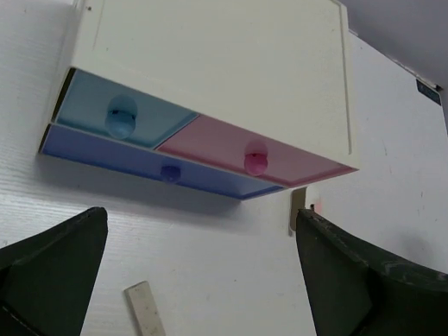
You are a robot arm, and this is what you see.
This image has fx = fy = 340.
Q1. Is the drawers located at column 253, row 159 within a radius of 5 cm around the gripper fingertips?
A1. no

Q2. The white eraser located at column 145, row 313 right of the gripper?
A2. no

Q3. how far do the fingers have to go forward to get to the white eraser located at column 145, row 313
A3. I'd say 1.7 cm.

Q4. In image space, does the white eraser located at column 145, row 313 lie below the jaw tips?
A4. Yes.

